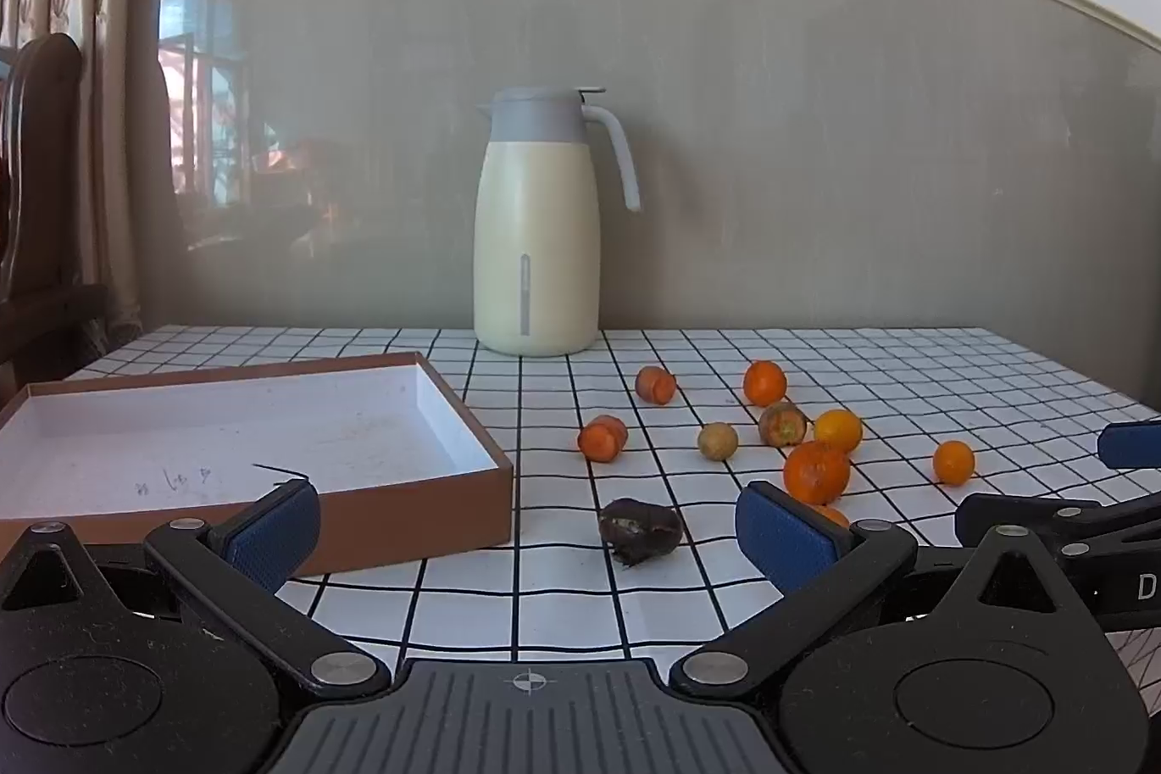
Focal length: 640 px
> Would the dark wrinkled fruit at (636, 530) need a longer hook than the cream thermos jug to pull it in to the camera?
no
> If depth keying removed only the more distant of the dark wrinkled fruit at (636, 530) and the cream thermos jug, would the cream thermos jug disappear from the picture?
yes
> Treated as a south-up map, would the cream thermos jug lie to the north of the dark wrinkled fruit at (636, 530)?
no
